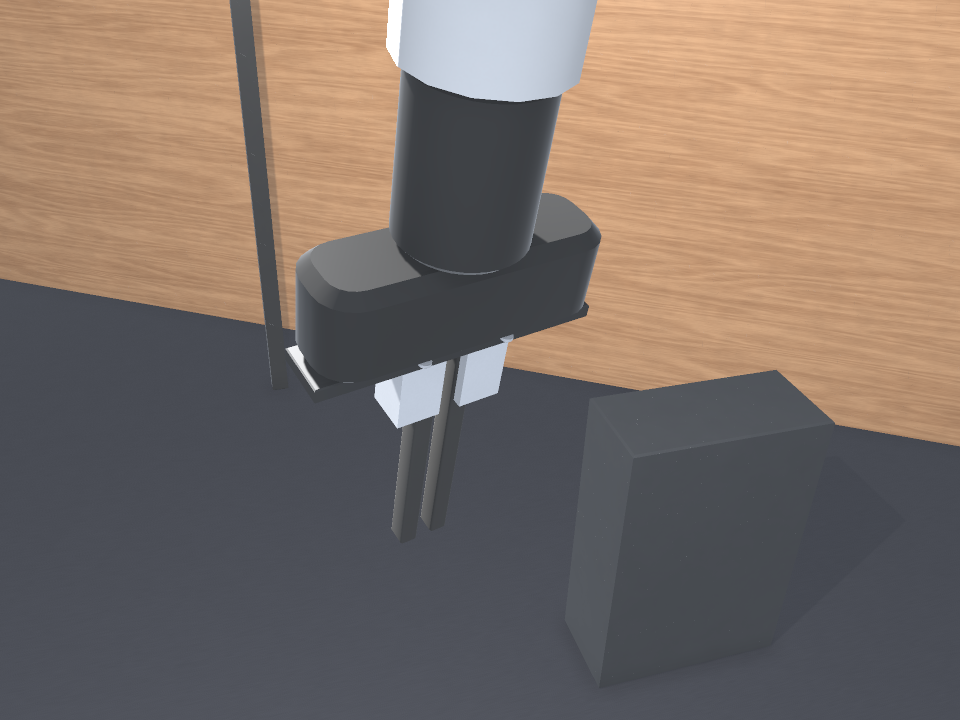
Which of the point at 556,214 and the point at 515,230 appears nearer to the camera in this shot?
the point at 515,230

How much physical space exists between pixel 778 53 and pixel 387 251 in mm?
2308

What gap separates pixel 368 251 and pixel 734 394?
1584 mm

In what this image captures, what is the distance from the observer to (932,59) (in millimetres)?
2216

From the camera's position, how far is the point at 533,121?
246 millimetres

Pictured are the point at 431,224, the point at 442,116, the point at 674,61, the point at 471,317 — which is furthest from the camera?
the point at 674,61

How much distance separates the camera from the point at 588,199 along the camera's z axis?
264.7cm

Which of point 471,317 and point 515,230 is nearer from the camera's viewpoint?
point 515,230

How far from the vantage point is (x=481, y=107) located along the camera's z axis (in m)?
0.238

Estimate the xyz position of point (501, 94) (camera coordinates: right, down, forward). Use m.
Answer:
(0.006, -0.069, 0.232)

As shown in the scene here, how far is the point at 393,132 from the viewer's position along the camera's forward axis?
2.714 m

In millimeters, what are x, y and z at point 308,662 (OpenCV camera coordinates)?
(-376, 663, 1945)

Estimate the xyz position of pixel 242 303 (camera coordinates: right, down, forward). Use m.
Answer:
(-0.857, -0.204, 3.205)

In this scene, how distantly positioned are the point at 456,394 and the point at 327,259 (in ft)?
0.282

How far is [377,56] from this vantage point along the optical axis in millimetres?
2609

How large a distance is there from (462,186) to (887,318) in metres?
2.606

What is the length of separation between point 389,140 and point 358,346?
2558 mm

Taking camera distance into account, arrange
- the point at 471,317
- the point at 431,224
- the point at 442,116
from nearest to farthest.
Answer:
the point at 442,116, the point at 431,224, the point at 471,317

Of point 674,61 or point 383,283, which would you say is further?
point 674,61

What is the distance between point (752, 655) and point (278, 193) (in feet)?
6.555

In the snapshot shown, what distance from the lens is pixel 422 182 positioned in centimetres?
25.9

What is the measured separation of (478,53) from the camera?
22.4 centimetres

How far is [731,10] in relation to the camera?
7.503 ft
